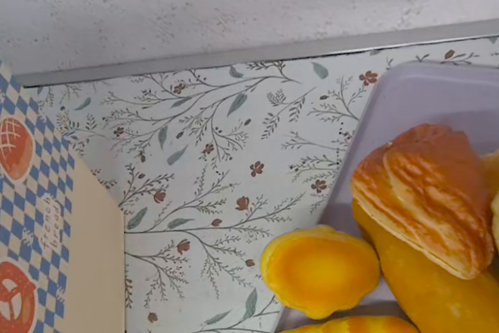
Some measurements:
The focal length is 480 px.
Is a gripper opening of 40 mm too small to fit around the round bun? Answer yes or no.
yes
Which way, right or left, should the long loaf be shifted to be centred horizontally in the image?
left
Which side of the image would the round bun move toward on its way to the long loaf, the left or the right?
right
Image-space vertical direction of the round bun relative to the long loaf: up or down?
up
